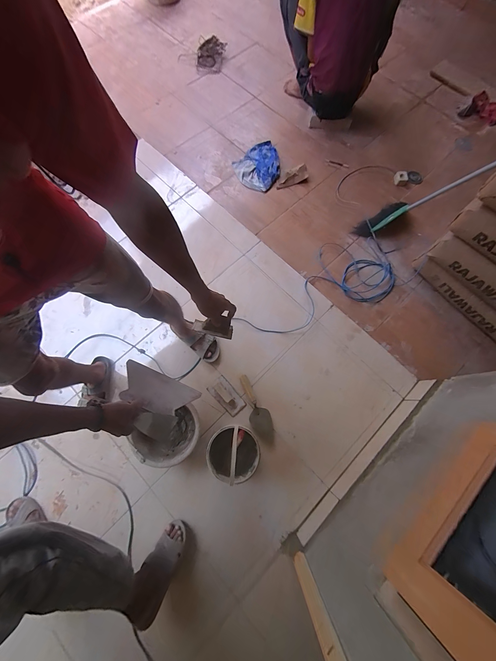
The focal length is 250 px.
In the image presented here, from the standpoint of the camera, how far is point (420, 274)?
124.0cm

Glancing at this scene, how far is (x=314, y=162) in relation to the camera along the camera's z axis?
1479 mm

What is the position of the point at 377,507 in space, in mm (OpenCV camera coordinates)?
(360, 492, 707)

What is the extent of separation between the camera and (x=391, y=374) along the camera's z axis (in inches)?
43.65

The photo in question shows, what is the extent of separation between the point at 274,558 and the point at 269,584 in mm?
69

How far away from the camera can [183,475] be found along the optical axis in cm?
101.4

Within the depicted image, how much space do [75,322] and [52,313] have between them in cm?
10.9

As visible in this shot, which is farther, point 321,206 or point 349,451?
point 321,206

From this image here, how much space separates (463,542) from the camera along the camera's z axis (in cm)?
110.6

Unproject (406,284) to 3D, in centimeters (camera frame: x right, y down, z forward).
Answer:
(77.7, -22.8, 125.0)

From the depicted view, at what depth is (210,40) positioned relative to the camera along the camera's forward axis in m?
1.57

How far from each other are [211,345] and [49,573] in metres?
0.77

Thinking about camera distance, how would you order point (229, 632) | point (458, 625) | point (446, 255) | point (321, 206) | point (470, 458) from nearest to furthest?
point (458, 625)
point (470, 458)
point (229, 632)
point (446, 255)
point (321, 206)

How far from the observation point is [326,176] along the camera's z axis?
57.22 inches

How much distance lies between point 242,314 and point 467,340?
103.0 centimetres

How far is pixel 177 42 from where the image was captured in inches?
66.01

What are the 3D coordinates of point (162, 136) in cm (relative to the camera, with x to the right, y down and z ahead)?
(-50.8, -115.4, 151.4)

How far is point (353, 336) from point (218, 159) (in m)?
1.23

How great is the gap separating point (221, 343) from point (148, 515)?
687 mm

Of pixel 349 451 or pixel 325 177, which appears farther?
pixel 325 177

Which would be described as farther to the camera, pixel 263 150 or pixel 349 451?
pixel 263 150

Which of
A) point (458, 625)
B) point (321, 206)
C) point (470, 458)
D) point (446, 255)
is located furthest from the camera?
point (321, 206)

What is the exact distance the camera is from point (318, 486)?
0.97 m
